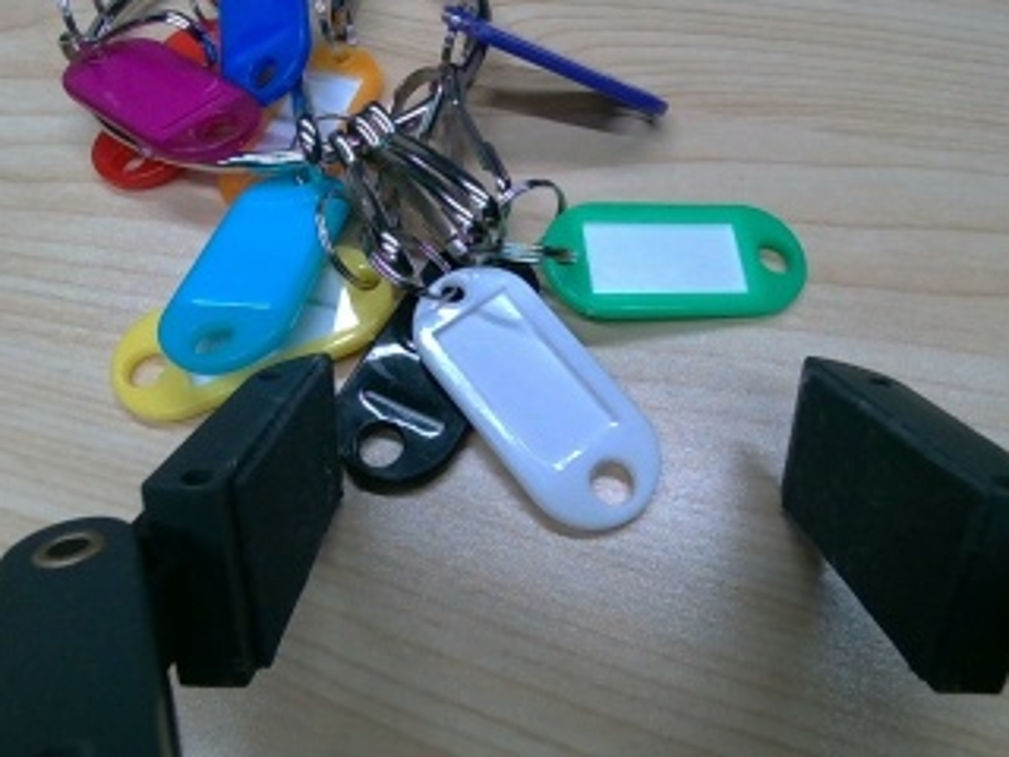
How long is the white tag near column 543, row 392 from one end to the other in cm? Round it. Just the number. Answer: 5
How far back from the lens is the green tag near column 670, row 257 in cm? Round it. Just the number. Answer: 12
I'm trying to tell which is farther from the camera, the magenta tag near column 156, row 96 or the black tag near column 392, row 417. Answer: magenta tag
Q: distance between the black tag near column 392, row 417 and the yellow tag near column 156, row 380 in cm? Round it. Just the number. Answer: 4
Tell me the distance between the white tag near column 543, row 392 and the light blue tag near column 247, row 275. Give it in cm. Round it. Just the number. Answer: 5
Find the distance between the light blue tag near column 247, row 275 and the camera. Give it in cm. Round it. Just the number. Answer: 11
